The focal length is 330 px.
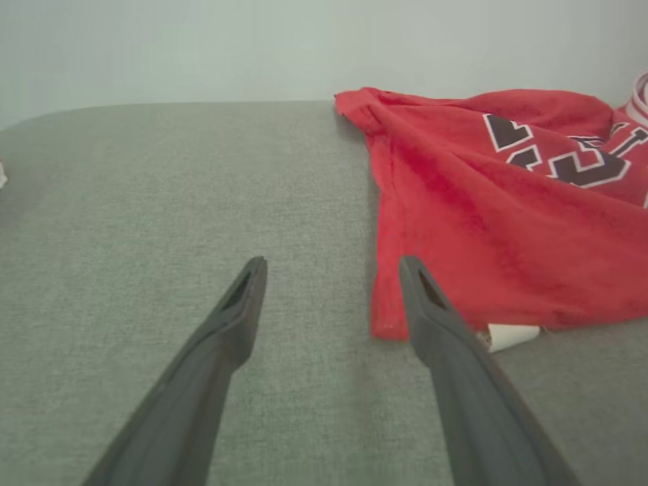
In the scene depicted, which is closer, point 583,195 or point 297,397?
point 297,397

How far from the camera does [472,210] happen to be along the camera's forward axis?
214 mm

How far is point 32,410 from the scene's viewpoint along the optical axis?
0.138 metres

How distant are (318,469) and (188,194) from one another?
0.197m

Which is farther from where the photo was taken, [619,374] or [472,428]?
[619,374]

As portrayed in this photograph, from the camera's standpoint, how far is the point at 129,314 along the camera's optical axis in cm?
17.1

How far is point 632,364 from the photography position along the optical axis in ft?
0.515

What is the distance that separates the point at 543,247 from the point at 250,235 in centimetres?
17.8

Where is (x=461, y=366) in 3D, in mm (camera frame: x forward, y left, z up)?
(69, -30, -27)

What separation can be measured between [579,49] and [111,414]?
83.3 centimetres

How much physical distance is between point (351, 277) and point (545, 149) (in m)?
0.199

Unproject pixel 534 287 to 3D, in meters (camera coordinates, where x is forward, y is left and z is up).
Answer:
(0.177, -0.116, -0.025)

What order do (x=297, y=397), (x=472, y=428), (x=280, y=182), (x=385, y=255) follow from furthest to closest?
1. (x=280, y=182)
2. (x=385, y=255)
3. (x=297, y=397)
4. (x=472, y=428)

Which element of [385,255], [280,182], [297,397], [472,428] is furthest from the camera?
[280,182]

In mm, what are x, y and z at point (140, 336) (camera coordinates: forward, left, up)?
(163, 93, -47)

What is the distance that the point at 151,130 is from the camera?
334mm

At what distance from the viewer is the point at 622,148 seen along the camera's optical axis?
0.259 metres

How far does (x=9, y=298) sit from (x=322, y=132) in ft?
0.868

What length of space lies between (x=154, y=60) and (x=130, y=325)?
531 millimetres

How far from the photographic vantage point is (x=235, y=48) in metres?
0.537

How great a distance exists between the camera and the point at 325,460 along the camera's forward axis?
0.129 metres

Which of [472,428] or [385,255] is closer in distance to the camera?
[472,428]

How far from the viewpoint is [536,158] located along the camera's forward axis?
258 mm
